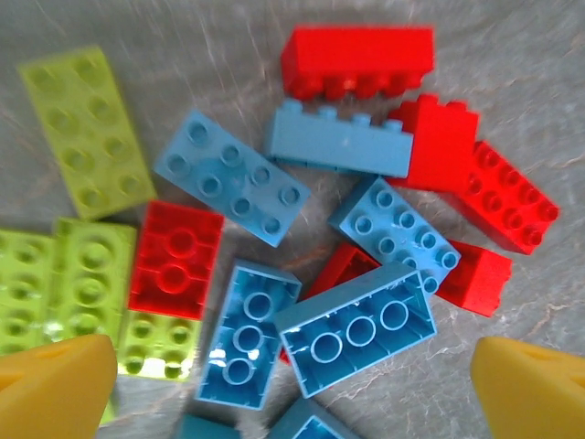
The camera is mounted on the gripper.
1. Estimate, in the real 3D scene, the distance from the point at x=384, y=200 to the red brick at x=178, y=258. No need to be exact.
0.10 m
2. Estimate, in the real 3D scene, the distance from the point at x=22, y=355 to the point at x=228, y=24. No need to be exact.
0.16 m
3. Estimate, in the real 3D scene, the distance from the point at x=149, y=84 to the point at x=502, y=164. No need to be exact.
0.18 m
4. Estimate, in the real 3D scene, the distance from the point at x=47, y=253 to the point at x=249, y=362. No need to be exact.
0.10 m
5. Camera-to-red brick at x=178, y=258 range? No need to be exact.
0.16 m
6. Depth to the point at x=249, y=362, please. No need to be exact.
0.17 m
